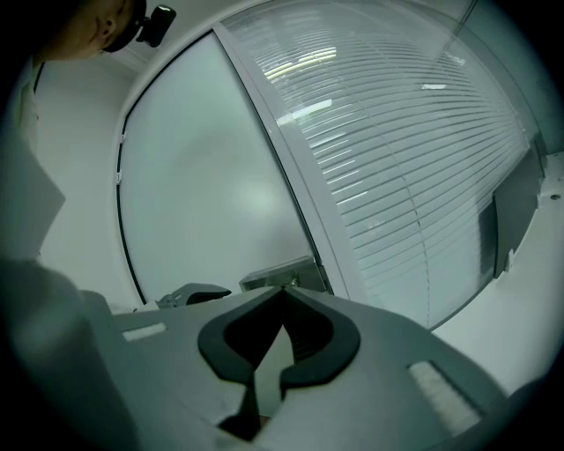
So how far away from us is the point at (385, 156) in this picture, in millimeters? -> 193 mm
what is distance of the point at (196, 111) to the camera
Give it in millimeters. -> 289 mm
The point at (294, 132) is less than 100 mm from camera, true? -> no
